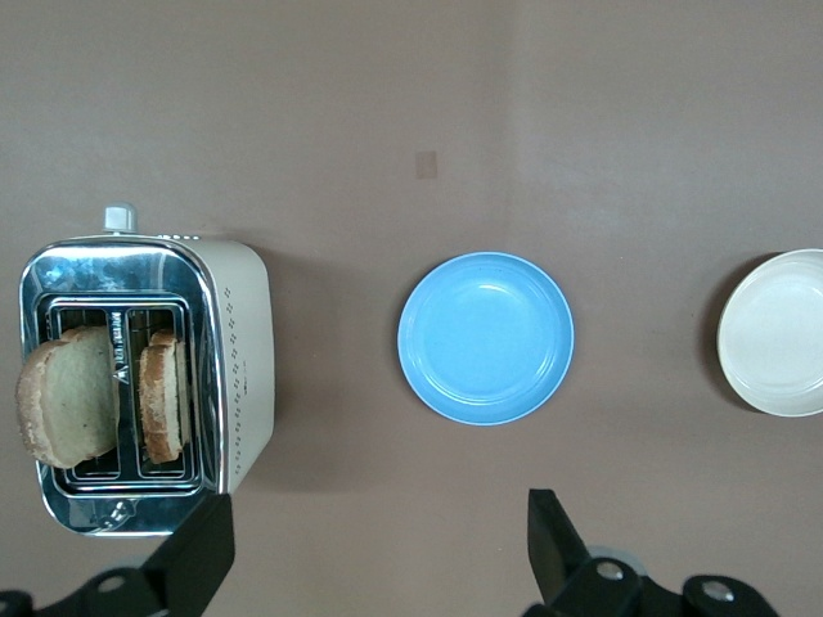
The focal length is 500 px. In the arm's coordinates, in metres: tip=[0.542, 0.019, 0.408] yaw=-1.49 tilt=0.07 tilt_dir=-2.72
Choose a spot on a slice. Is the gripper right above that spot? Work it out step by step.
Slice: pixel (67, 410)
Spot straight below the gripper: (398, 314)
Gap right in the picture ≈ -0.248 m
Gap up in the picture ≈ -0.035 m
Picture right, in the arm's axes = (cos(yaw), sin(yaw)) = (cos(-1.49), sin(-1.49)) = (0.081, -0.997)
Picture up, in the arm's axes = (-sin(yaw), cos(yaw)) = (0.997, 0.081)
Move = gap right * picture right + gap up * picture up = -0.248 * (0.081, -0.997) + (-0.035) * (0.997, 0.081) = (-0.055, 0.244) m
New position = tip + move = (0.542, 0.019) + (-0.055, 0.244) = (0.487, 0.263) m
Length of the move = sqrt((-0.055)^2 + 0.244^2) = 0.250 m
Lined up (within 0.02 m)? 0.250 >= 0.02, so no
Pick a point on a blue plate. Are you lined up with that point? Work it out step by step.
Blue plate: pixel (486, 328)
Spot straight below the gripper: (398, 314)
Gap right in the picture ≈ 0.101 m
Gap up in the picture ≈ -0.018 m
Picture right, in the arm's axes = (cos(yaw), sin(yaw)) = (cos(-1.49), sin(-1.49)) = (0.081, -0.997)
Picture up, in the arm's axes = (-sin(yaw), cos(yaw)) = (0.997, 0.081)
Move = gap right * picture right + gap up * picture up = 0.101 * (0.081, -0.997) + (-0.018) * (0.997, 0.081) = (-0.010, -0.102) m
New position = tip + move = (0.542, 0.019) + (-0.010, -0.102) = (0.532, -0.083) m
Length of the move = sqrt((-0.010)^2 + (-0.102)^2) = 0.102 m
Lined up (within 0.02 m)? 0.102 >= 0.02, so no
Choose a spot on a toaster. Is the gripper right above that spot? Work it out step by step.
Toaster: pixel (133, 283)
Spot straight below the gripper: (398, 314)
Gap right in the picture ≈ -0.200 m
Gap up in the picture ≈ 0.057 m
Picture right, in the arm's axes = (cos(yaw), sin(yaw)) = (cos(-1.49), sin(-1.49)) = (0.081, -0.997)
Picture up, in the arm's axes = (-sin(yaw), cos(yaw)) = (0.997, 0.081)
Move = gap right * picture right + gap up * picture up = -0.200 * (0.081, -0.997) + 0.057 * (0.997, 0.081) = (0.041, 0.204) m
New position = tip + move = (0.542, 0.019) + (0.041, 0.204) = (0.583, 0.223) m
Length of the move = sqrt(0.041^2 + 0.204^2) = 0.208 m
Lined up (within 0.02 m)? 0.208 >= 0.02, so no
